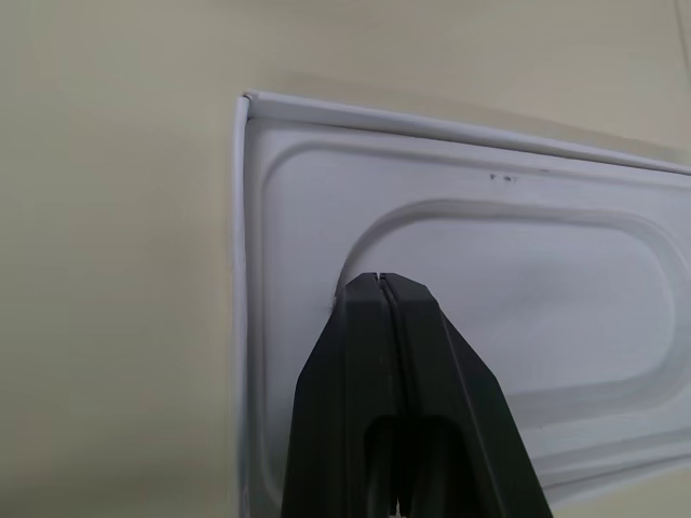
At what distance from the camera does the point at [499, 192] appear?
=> 116 mm
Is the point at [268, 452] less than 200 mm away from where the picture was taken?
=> Yes
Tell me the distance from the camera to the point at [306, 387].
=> 64 mm
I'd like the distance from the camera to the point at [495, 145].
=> 116 mm
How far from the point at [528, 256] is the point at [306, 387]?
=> 81 mm
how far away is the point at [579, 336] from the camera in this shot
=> 118 mm
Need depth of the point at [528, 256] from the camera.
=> 117 mm
